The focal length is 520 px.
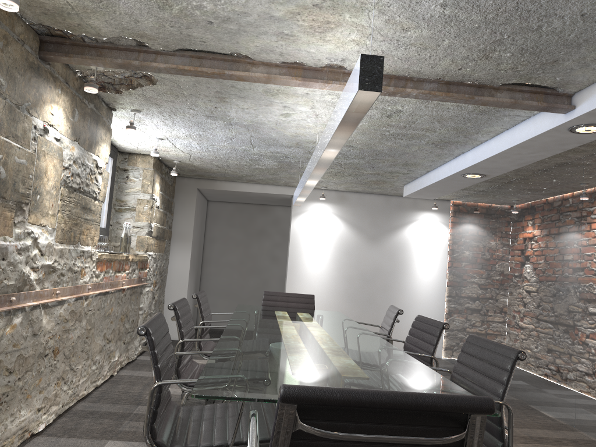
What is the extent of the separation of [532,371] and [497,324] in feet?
2.63

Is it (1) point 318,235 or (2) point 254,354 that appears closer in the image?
(2) point 254,354

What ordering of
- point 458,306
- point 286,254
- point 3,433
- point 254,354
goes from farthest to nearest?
point 286,254 > point 458,306 > point 3,433 > point 254,354

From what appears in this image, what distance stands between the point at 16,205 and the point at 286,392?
2027mm

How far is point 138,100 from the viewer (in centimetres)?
360

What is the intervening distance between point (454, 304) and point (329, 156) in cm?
480

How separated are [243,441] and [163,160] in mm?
4445

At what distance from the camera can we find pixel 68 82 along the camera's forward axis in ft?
9.93

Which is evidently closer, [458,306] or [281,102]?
[281,102]

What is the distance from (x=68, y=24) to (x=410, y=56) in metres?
1.65

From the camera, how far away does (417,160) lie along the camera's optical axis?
4.82m

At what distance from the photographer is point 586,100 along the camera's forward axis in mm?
2732

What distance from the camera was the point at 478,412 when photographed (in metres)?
1.12

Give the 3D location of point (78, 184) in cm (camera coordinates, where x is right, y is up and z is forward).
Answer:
(-140, 25, 329)

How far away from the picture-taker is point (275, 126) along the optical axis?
4008 millimetres

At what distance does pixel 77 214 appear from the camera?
3336 mm

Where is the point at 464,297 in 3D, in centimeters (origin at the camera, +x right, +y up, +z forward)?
(206, -92, 637)

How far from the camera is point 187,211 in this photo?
6.87m

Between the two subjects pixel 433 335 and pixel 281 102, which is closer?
pixel 433 335

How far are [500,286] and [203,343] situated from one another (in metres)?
3.31

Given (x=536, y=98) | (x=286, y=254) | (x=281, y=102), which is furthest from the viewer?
(x=286, y=254)

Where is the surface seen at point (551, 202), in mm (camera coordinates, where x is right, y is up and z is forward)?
(2268, 190, 4618)

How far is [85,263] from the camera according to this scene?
3.56 metres
